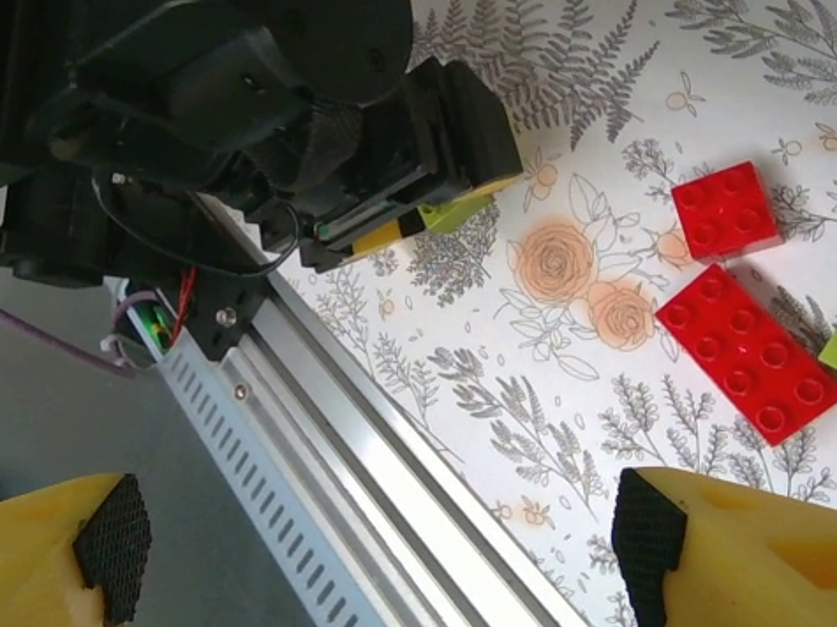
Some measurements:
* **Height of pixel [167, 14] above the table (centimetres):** 22.9
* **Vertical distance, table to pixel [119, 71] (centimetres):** 22.2
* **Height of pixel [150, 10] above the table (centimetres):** 23.1
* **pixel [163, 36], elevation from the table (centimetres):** 22.4
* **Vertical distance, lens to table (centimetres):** 30.6
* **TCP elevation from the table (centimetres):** 22.8
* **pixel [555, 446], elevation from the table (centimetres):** 0.0
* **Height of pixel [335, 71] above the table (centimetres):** 19.2
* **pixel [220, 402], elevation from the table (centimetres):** 0.0
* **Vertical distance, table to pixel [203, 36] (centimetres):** 21.8
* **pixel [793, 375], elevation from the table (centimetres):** 2.0
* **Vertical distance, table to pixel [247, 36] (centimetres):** 21.3
